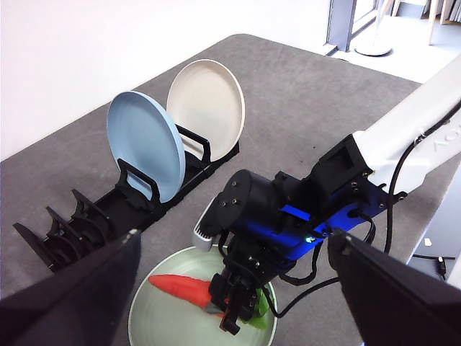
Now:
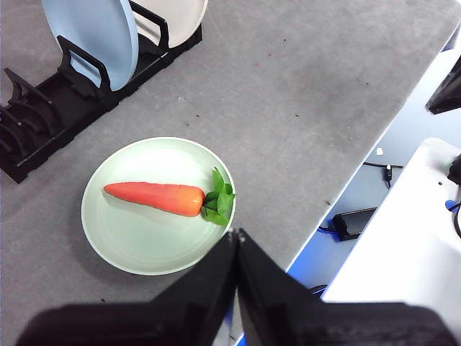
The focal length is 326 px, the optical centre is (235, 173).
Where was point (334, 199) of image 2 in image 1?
hidden
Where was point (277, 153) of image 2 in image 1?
hidden
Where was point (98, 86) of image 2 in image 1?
[149, 199]
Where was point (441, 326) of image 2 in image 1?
on the gripper
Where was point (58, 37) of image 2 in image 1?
[118, 159]
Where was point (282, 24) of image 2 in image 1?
[311, 134]
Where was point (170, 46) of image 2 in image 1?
[212, 160]
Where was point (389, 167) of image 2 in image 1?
[441, 259]
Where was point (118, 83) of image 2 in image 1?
[166, 196]
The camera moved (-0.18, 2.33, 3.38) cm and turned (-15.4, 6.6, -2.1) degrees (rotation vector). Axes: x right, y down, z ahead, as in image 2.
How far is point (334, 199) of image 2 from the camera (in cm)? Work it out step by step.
Match in image 1: hidden, so can't triangulate
Depth ≈ 47.4 cm
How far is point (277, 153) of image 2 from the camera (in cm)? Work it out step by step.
Match in image 1: hidden, so can't triangulate
Depth ≈ 51.2 cm
